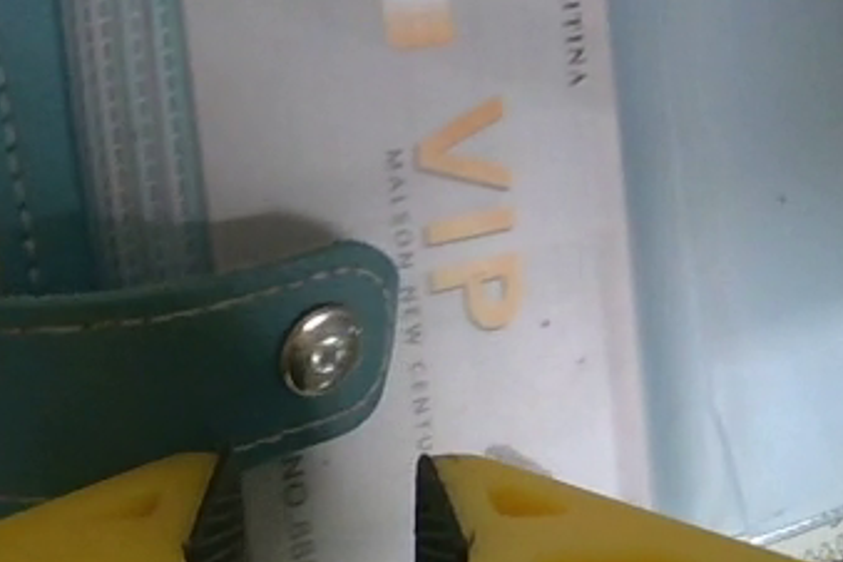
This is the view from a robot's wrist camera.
**Question:** 0.06 metres forward along the gripper axis — would that still leave it short of the pale credit card seen at (399, 60)? Write 1 for yes and 0 for no.
**Answer:** 0

**Question:** Is the pale credit card seen at (399, 60) on the gripper's line, within 0.045 metres? Write 1 for yes and 0 for no.
**Answer:** 1

**Question:** distance from fingertips to the teal strap seen at (80, 389)? Measure in meters. Reply in plain English.
**Answer:** Distance is 0.03 metres.

